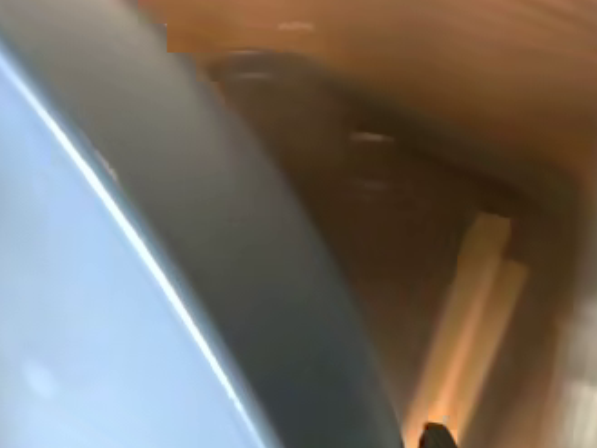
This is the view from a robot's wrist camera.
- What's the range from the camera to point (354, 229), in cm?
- 38.2 cm
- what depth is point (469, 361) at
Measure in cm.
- 33.4 cm
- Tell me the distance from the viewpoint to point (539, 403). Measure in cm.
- 31.6 cm
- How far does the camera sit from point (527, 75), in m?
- 0.390 m
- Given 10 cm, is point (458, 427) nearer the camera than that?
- nope
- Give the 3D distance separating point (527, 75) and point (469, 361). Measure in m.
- 0.200 m
